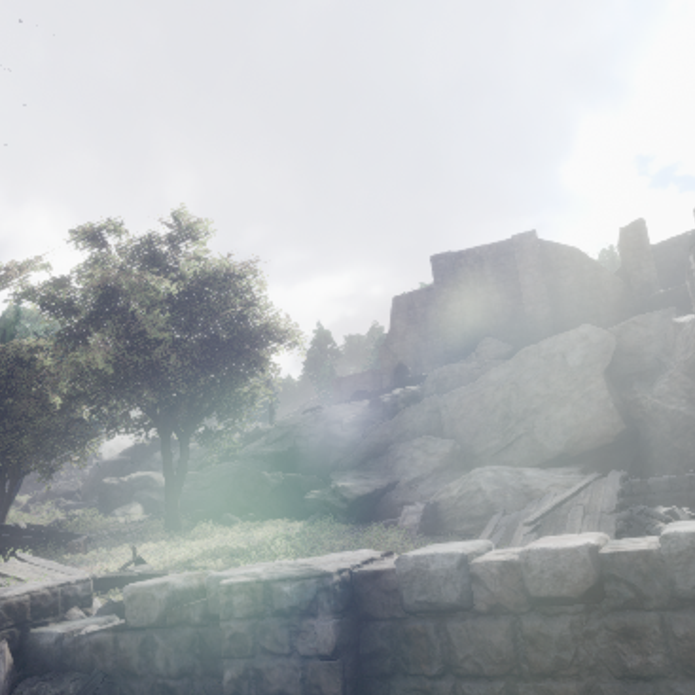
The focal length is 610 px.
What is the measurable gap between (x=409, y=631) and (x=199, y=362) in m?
22.2

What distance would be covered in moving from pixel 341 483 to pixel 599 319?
608 inches

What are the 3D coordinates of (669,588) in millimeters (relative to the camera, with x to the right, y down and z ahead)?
(2419, 1808, 4277)

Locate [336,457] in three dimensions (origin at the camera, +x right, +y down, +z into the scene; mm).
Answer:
(-440, 5827, 32056)

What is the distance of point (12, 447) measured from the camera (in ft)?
92.1

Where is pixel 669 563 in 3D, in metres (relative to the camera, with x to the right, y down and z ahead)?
(2.42, 1.62, 4.27)

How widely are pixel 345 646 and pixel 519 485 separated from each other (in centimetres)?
1429

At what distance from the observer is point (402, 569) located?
210 inches

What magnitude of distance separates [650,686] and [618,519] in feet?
29.1

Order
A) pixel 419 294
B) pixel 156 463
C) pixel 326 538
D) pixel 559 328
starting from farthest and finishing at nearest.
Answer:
pixel 419 294, pixel 156 463, pixel 559 328, pixel 326 538

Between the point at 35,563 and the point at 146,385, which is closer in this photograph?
the point at 35,563

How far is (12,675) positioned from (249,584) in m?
3.38

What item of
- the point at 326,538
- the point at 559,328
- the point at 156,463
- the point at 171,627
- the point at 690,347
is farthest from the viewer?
the point at 156,463

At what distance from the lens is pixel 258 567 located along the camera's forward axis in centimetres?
650

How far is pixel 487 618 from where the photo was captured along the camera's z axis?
494cm

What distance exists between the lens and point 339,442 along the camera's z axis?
106 feet

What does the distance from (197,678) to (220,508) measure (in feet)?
86.0

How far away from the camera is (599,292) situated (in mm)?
29757

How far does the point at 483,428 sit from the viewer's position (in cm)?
2588

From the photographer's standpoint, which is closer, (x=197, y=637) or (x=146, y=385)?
(x=197, y=637)

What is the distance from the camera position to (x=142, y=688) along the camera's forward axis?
669 centimetres

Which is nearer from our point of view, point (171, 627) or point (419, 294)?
point (171, 627)

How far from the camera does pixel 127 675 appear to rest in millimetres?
6823
